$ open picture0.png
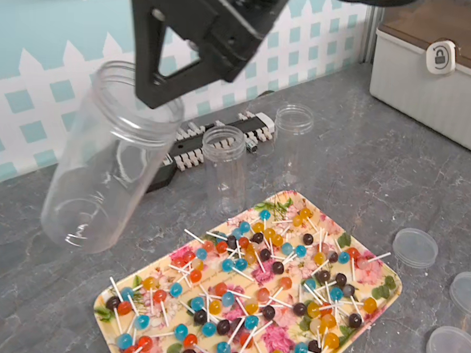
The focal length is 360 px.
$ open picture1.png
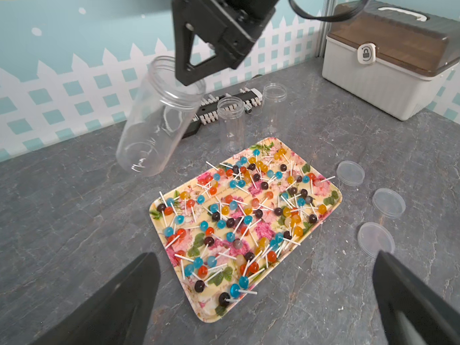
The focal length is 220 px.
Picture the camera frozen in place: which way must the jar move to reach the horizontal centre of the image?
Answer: right
